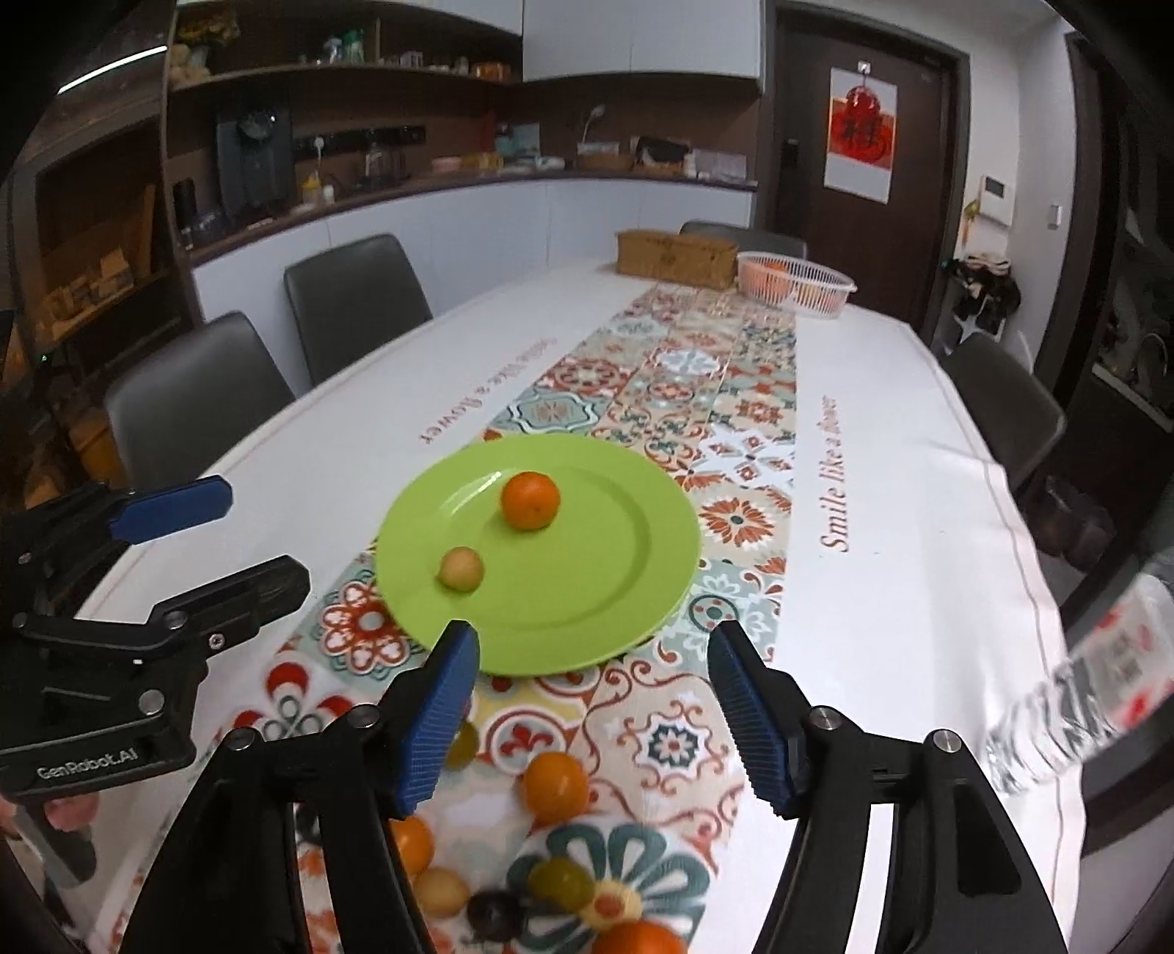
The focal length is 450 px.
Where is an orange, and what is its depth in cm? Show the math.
Position in the image: (532, 498)
Edge pixels: (500, 500), (560, 500)
Size in pixels = 560 - 500 = 60 px
Actual size ≈ 4.1 cm
Distance from the camera = focal length × actual size / size in pixels = 450 × 4.1 / 60 = 30.7 cm
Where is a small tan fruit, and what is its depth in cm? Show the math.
Position in the image: (462, 571)
Edge pixels: (441, 562), (483, 576)
Size in pixels = √((483 - 441)² + (576 - 562)²) = 44 px
Actual size ≈ 2.7 cm
Distance from the camera = focal length × actual size / size in pixels = 450 × 2.7 / 44 = 27.6 cm
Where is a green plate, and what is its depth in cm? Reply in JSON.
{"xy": [569, 594], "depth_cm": 27.8}
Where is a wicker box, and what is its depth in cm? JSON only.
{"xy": [687, 260], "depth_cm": 83.7}
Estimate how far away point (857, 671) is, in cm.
23.3
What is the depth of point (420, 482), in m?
0.33
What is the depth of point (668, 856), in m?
0.16
